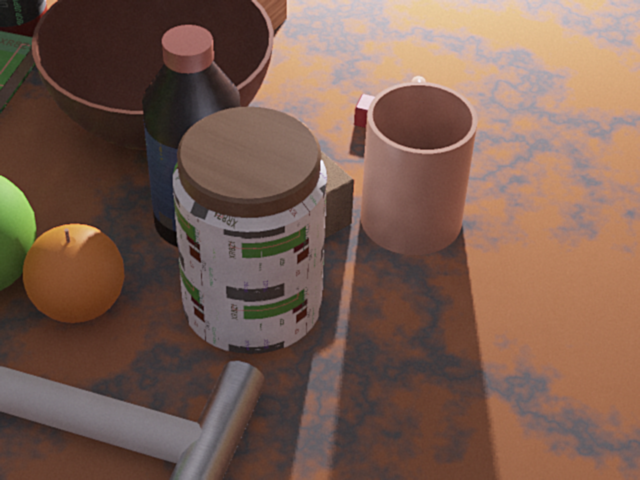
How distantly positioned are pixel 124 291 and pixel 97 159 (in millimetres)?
129

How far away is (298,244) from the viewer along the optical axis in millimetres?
698

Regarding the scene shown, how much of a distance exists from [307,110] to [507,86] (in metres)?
0.157

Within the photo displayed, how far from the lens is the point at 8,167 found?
871mm

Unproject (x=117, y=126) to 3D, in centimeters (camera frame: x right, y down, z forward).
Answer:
(-13.5, -7.5, 82.0)

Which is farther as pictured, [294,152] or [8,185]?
[8,185]

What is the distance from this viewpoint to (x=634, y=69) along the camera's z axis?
0.967 metres

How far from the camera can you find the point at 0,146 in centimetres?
88.6

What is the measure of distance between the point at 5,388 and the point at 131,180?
8.18 inches

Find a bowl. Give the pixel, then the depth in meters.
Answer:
[130,55], 0.939 meters

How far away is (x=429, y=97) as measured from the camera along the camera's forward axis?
80.9cm

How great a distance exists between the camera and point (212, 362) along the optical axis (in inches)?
29.71

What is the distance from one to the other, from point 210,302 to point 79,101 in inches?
7.15

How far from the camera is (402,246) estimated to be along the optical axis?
81.7cm

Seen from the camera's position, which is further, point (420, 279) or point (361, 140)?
point (361, 140)

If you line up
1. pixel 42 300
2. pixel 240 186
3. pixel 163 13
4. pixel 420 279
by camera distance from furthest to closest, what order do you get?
pixel 163 13, pixel 420 279, pixel 42 300, pixel 240 186

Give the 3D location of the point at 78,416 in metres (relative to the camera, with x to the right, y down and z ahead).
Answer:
(-0.136, 0.100, 0.697)

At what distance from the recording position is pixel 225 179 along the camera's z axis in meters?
0.675
